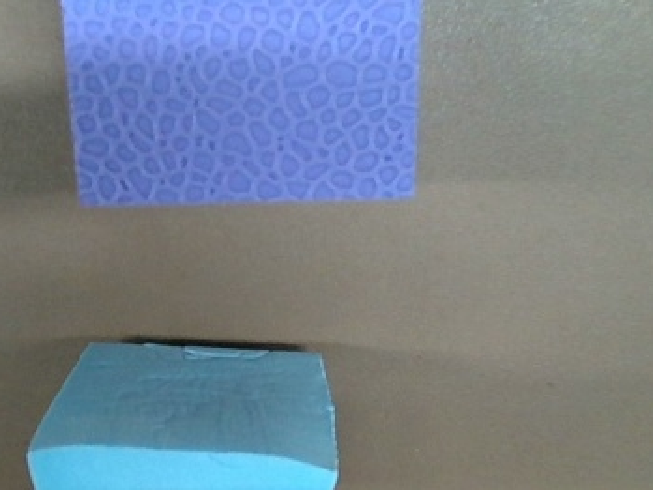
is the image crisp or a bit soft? a bit soft and grainy
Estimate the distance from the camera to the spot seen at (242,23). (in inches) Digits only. 4.5
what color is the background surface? plain brown
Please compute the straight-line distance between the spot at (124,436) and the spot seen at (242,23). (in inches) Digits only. 3.4
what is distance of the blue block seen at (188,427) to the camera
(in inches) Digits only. 6.0
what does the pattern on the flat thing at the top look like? It has irregular, rounded cell-like shapes separated by lighter lines.
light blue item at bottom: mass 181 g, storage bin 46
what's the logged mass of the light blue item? 181 g
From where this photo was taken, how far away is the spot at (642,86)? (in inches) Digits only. 7.1
